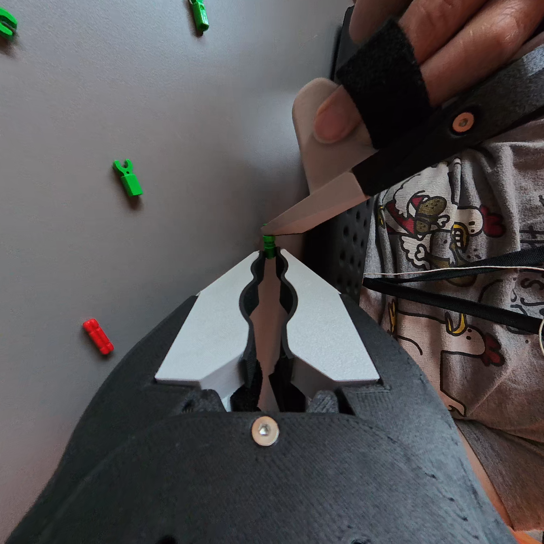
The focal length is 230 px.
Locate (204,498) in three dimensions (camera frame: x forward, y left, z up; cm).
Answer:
(4.1, 1.2, -4.1)

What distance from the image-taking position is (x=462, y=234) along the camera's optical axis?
0.852ft

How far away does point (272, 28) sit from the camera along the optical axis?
147 mm

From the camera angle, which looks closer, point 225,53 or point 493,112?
point 493,112

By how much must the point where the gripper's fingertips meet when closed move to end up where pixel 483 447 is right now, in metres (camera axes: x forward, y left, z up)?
(0.084, -0.220, -0.196)

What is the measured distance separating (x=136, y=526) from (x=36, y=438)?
0.254 feet

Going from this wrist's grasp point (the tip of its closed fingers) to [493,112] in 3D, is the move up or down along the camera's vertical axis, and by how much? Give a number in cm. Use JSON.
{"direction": "up", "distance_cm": 3.6}

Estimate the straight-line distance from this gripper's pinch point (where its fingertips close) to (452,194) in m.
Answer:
0.251

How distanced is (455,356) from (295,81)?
1.024 ft

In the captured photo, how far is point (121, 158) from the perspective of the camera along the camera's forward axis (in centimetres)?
9.4

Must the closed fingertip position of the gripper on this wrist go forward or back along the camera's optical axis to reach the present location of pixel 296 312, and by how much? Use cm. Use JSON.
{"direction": "back", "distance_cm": 6.7}

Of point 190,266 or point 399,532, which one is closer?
point 399,532

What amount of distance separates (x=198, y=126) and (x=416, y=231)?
271 mm

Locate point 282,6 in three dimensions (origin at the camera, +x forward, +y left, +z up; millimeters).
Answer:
(153, -7, 177)

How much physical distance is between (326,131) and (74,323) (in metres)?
0.131

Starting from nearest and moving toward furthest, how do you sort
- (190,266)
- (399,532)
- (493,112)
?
(399,532), (493,112), (190,266)

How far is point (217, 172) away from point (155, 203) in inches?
1.58

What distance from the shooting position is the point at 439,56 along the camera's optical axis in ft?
0.260

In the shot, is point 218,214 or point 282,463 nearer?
point 282,463

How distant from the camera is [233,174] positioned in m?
0.135

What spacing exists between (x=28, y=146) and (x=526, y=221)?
38.5cm

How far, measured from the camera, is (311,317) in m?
0.084

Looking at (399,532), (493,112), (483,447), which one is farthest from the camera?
(483,447)

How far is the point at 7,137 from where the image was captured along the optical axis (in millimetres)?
72

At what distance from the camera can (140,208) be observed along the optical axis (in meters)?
0.101

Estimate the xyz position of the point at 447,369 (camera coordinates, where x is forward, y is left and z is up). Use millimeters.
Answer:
(256, -197, -110)

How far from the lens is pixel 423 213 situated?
0.916 feet
